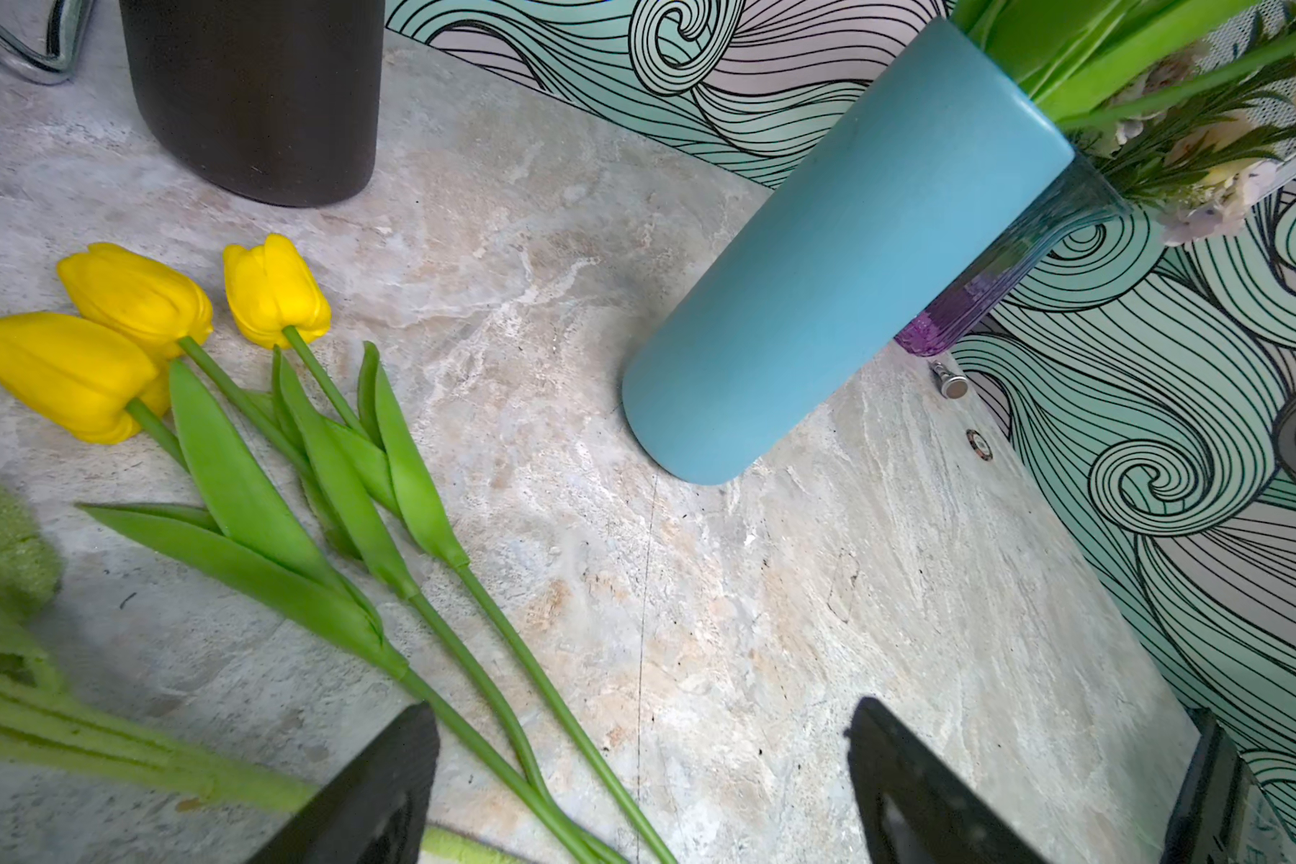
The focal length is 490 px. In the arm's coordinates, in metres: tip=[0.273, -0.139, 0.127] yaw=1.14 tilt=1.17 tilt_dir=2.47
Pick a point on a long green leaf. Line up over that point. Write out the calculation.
Long green leaf: at (299, 598)
Where the gripper would land: (489, 767)
Gap right in the image ≈ -0.076 m
Gap up in the image ≈ 0.043 m
Image right, in the arm's axes = (cos(yaw), sin(yaw)) = (cos(1.14), sin(1.14)) = (0.418, 0.909)
Image up, in the arm's axes = (-sin(yaw), cos(yaw)) = (-0.909, 0.418)
Move = gap right × image right + gap up × image up = -0.076 × (0.418, 0.909) + 0.043 × (-0.909, 0.418) = (-0.071, -0.051) m
New position = tip + move = (0.273, -0.139) + (-0.071, -0.051) = (0.202, -0.190) m
Distance to move = √((-0.071)² + (-0.051)²) = 0.087 m
Lined up before the move (within 0.02 m)? 0.087 ≥ 0.02, so no
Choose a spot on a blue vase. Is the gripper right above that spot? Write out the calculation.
Blue vase: at (942, 151)
Where the gripper would land: (489, 767)
Gap right in the image ≈ 0.081 m
Gap up in the image ≈ 0.161 m
Image right, in the arm's axes = (cos(yaw), sin(yaw)) = (cos(1.14), sin(1.14)) = (0.418, 0.909)
Image up, in the arm's axes = (-sin(yaw), cos(yaw)) = (-0.909, 0.418)
Move = gap right × image right + gap up × image up = 0.081 × (0.418, 0.909) + 0.161 × (-0.909, 0.418) = (-0.112, 0.141) m
New position = tip + move = (0.273, -0.139) + (-0.112, 0.141) = (0.161, 0.002) m
Distance to move = √((-0.112)² + 0.141²) = 0.180 m
Lined up (within 0.02 m)? 0.180 ≥ 0.02, so no
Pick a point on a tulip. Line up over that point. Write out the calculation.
Tulip: at (126, 289)
Where the gripper would land: (489, 767)
Gap right in the image ≈ -0.162 m
Gap up in the image ≈ 0.130 m
Image right, in the arm's axes = (cos(yaw), sin(yaw)) = (cos(1.14), sin(1.14)) = (0.418, 0.909)
Image up, in the arm's axes = (-sin(yaw), cos(yaw)) = (-0.909, 0.418)
Move = gap right × image right + gap up × image up = -0.162 × (0.418, 0.909) + 0.130 × (-0.909, 0.418) = (-0.186, -0.093) m
New position = tip + move = (0.273, -0.139) + (-0.186, -0.093) = (0.087, -0.232) m
Distance to move = √((-0.186)² + (-0.093)²) = 0.208 m
Lined up before the move (within 0.02 m)? 0.208 ≥ 0.02, so no
